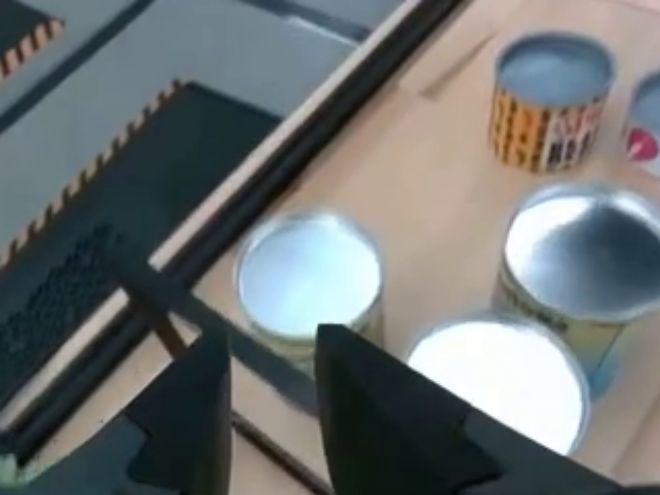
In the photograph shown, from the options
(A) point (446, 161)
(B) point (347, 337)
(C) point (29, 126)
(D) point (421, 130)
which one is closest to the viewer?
(B) point (347, 337)

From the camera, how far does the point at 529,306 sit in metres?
0.304

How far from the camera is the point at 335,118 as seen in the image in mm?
541

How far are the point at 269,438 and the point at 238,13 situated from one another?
1795mm

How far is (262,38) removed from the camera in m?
1.894

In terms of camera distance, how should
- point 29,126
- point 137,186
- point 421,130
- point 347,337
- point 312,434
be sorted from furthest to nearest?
1. point 29,126
2. point 137,186
3. point 421,130
4. point 312,434
5. point 347,337

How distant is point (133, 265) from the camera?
10.41 inches

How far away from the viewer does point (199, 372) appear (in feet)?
0.277

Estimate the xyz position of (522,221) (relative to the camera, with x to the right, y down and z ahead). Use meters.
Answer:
(0.083, -0.012, 0.315)

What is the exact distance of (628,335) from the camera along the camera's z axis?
1.010 feet

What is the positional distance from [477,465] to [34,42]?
7.506 feet

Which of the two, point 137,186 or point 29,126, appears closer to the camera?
point 137,186

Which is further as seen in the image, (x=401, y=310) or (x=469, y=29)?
(x=469, y=29)

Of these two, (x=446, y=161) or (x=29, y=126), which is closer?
(x=446, y=161)

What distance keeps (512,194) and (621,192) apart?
0.132m

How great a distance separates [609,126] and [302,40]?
1506 mm

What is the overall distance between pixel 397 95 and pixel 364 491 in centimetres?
50.3

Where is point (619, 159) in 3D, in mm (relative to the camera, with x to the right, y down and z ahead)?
(177, -55, 454)

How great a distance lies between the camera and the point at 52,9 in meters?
2.112

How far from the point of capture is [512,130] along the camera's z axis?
432 millimetres

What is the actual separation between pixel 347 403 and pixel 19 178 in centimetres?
183.6

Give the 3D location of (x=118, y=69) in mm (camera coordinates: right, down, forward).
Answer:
(-625, -530, 1897)

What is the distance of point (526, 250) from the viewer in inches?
12.07
